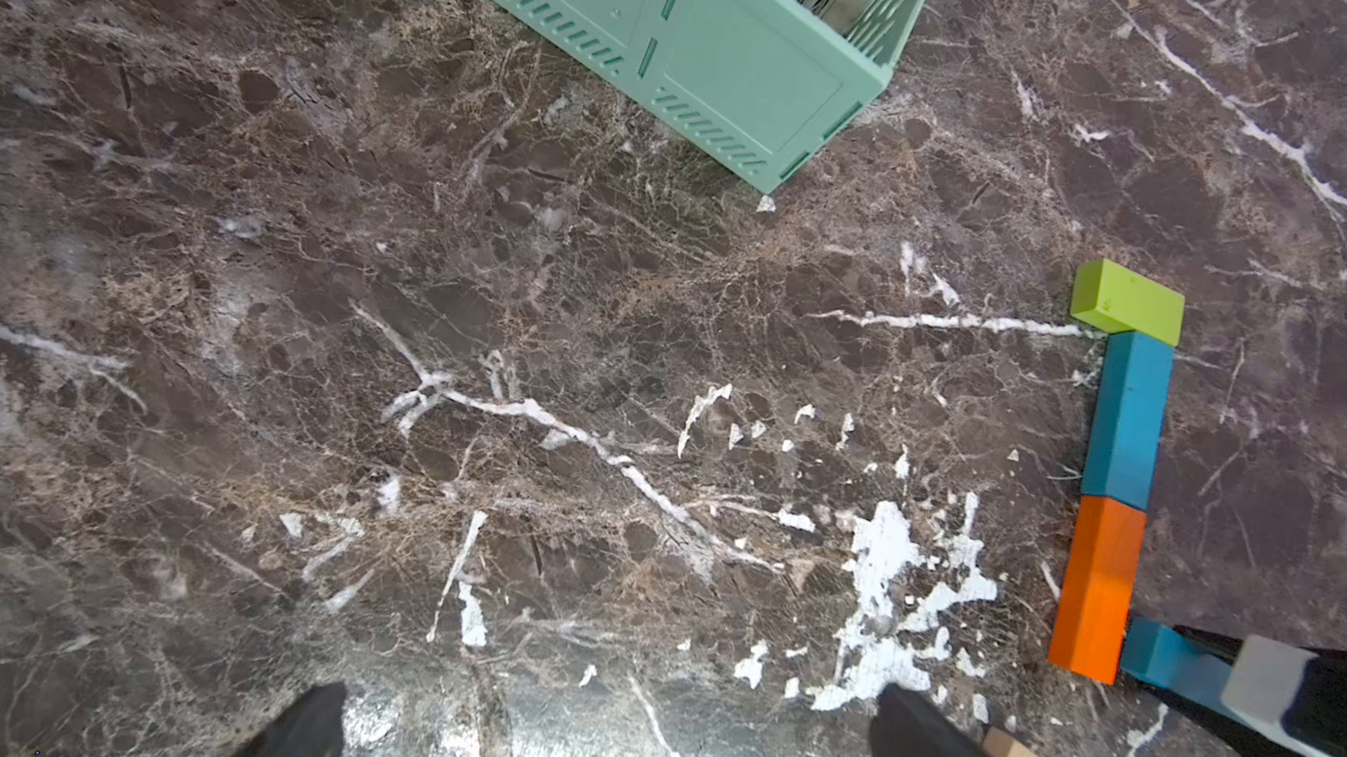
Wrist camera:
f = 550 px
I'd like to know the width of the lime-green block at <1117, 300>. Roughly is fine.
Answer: I'd put it at 0.03 m.
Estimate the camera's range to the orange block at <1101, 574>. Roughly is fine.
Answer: Approximately 0.29 m.
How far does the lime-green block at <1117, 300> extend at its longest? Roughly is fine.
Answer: around 0.06 m
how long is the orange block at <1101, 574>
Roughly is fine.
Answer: 0.09 m or so.
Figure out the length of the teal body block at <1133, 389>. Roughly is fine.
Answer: Around 0.09 m, longest side.
